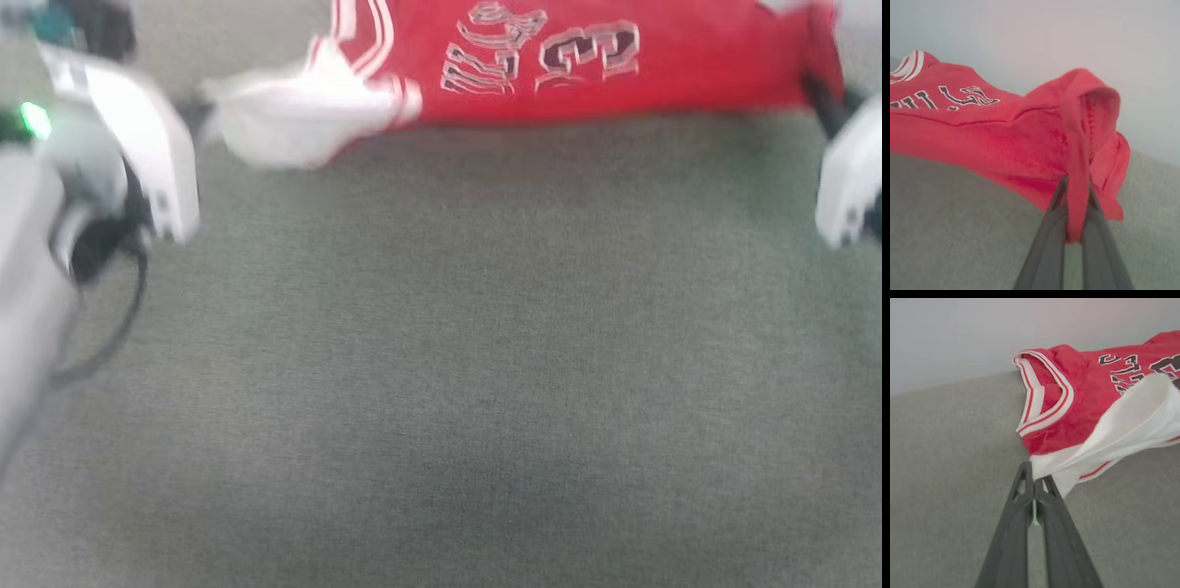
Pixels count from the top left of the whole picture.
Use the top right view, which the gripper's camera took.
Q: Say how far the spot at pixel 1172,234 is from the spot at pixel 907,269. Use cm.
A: ~25.4 cm.
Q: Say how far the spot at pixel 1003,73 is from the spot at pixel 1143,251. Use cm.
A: ~41.7 cm.
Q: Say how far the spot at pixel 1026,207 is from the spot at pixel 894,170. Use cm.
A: ~15.4 cm.
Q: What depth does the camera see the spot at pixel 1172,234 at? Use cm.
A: ~19.3 cm.
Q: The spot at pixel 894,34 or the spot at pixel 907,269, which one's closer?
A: The spot at pixel 907,269.
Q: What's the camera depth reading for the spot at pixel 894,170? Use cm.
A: ~24.7 cm.
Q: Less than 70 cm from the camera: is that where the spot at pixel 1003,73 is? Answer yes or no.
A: Yes.
